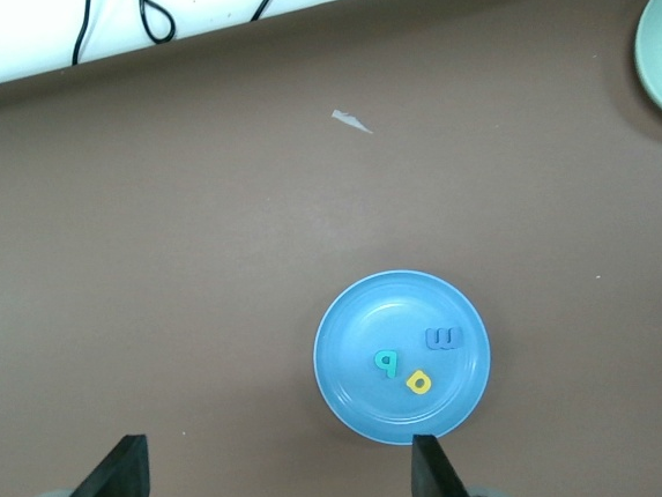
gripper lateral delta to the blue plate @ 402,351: 11.8cm to the right.
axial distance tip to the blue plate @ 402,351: 35.6cm.
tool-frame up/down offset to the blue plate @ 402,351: 5.9cm down.
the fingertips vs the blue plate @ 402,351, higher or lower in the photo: Lower.
